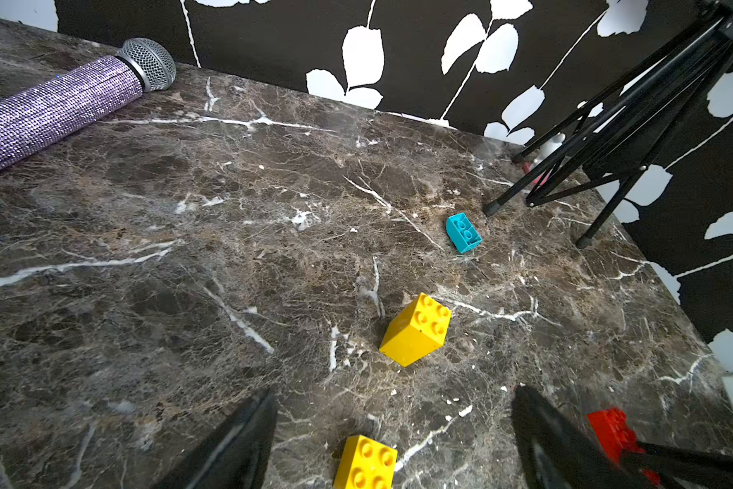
[request] Is the glittery purple microphone's center x pixel coordinate less than the blue brick seen at (461, 231)'s?
[reply] yes
[request] To push the glittery purple microphone aside, should the gripper travel along the left or right part of the frame?
[reply] left
[request] If a second camera were placed far out along the first camera's view direction, facing back at it, which object would it see as more distant, the tall yellow lego brick seen at (414, 336) or the blue brick seen at (461, 231)?
[reply] the tall yellow lego brick
[request] With y pointing up, when moving the mouse from the tall yellow lego brick seen at (414, 336) to the glittery purple microphone, is the vertical offset negative or positive?
[reply] positive
[request] Does the tall yellow lego brick seen at (414, 336) fall short of being as close to the camera as the blue brick seen at (461, 231)?
[reply] no
